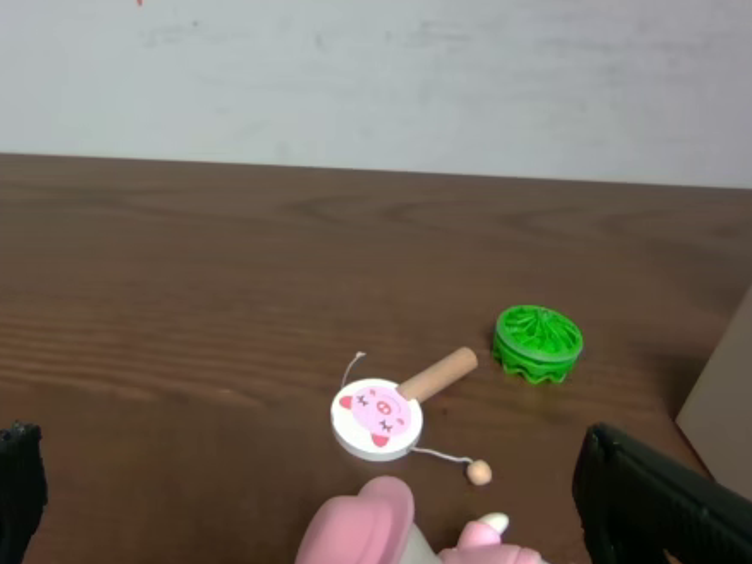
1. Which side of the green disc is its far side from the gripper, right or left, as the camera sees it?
right
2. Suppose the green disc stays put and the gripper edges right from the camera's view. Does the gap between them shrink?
yes
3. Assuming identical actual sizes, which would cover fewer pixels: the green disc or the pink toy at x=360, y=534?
the green disc
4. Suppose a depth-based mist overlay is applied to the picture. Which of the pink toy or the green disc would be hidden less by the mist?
the pink toy
